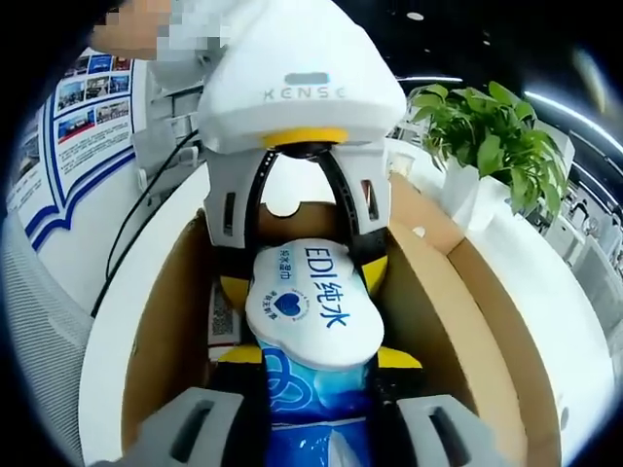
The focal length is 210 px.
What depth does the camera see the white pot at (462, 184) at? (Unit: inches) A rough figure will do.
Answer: About 13 inches.
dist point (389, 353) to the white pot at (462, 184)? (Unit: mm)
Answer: About 385 millimetres.
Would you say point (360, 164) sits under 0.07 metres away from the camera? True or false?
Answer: False.
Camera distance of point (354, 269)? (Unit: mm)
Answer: About 137 millimetres.
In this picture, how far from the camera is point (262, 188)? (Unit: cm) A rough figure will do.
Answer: About 11 centimetres.
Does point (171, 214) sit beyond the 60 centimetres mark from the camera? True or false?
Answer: False.
